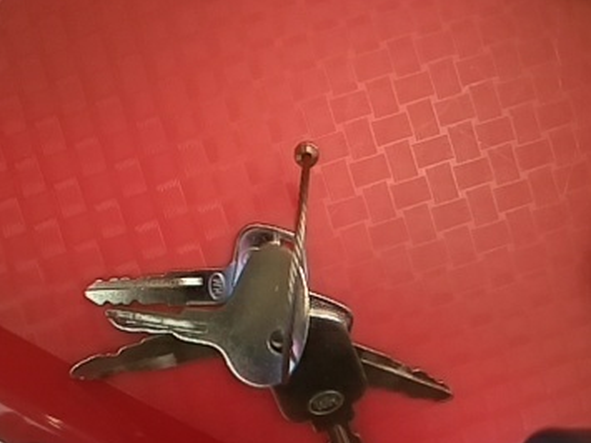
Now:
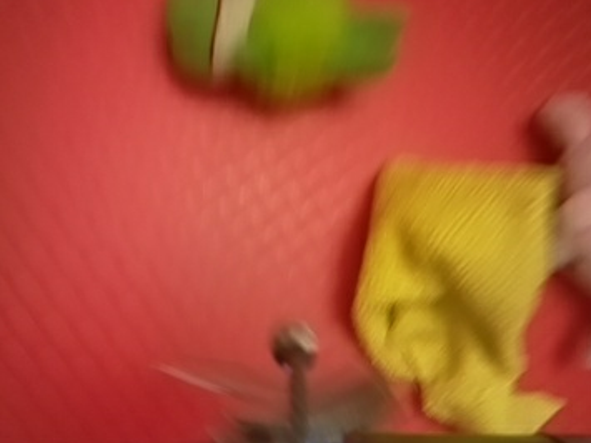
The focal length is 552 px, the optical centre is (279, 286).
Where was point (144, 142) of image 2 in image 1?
out of view
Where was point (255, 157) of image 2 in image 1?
[556, 36]
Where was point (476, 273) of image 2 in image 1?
out of view
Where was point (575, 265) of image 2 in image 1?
out of view
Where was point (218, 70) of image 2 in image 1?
out of view
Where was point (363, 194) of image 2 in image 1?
out of view
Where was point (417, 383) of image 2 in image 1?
out of view
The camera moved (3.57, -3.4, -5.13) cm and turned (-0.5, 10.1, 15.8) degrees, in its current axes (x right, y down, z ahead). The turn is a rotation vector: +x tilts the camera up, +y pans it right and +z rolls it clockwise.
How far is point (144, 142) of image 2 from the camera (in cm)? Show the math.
In image 1: out of view, so can't triangulate
Depth by eye ≈ 19.1 cm
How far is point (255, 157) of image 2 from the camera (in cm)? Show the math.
In image 1: (556, 36)
Lens distortion: too large to triangulate
Depth by eye ≈ 19.9 cm
